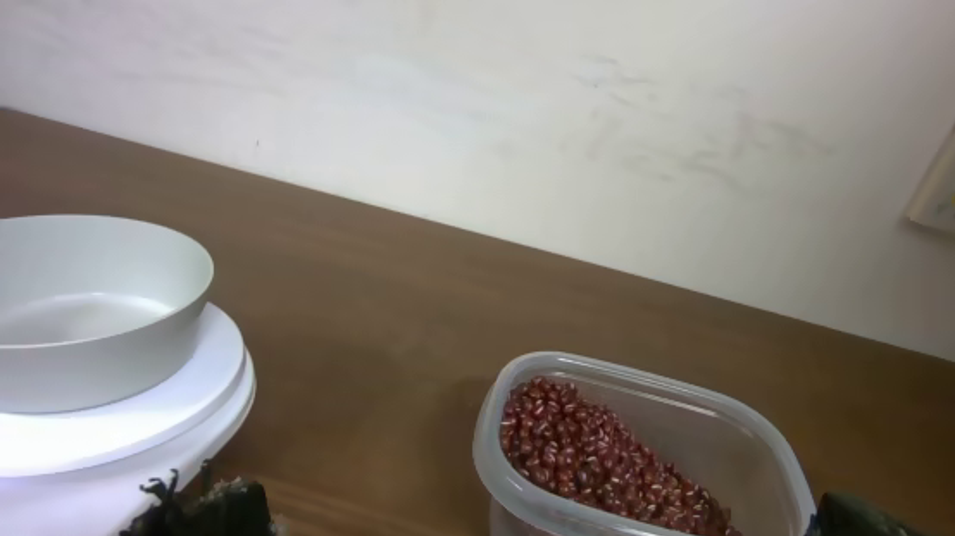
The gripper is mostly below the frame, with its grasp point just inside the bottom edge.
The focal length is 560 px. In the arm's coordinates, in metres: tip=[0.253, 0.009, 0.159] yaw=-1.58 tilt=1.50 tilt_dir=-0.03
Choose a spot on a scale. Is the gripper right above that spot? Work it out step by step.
Scale: at (81, 455)
Where the gripper would land: below the image
Gap right in the image ≈ -0.171 m
Gap up in the image ≈ 0.108 m
Image right, in the arm's axes = (cos(yaw), sin(yaw)) = (cos(-1.58), sin(-1.58)) = (-0.009, -1.000)
Image up, in the arm's axes = (-sin(yaw), cos(yaw)) = (1.000, -0.009)
Move = gap right × image right + gap up × image up = -0.171 × (-0.009, -1.000) + 0.108 × (1.000, -0.009) = (0.110, 0.170) m
Target = tip + move = (0.253, 0.009) + (0.110, 0.170) = (0.363, 0.179) m
Distance to move = √(0.110² + 0.170²) = 0.202 m
Lined up (within 0.02 m)? 0.202 ≥ 0.02, so no
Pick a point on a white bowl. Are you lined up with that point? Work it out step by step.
White bowl: at (106, 276)
Where the gripper would land: below the image
Gap right in the image ≈ -0.226 m
Gap up in the image ≈ 0.210 m
Image right, in the arm's axes = (cos(yaw), sin(yaw)) = (cos(-1.58), sin(-1.58)) = (-0.009, -1.000)
Image up, in the arm's axes = (-sin(yaw), cos(yaw)) = (1.000, -0.009)
Move = gap right × image right + gap up × image up = -0.226 × (-0.009, -1.000) + 0.210 × (1.000, -0.009) = (0.212, 0.224) m
Target = tip + move = (0.253, 0.009) + (0.212, 0.224) = (0.465, 0.233) m
Distance to move = √(0.212² + 0.224²) = 0.308 m
Lined up (within 0.02 m)? 0.308 ≥ 0.02, so no
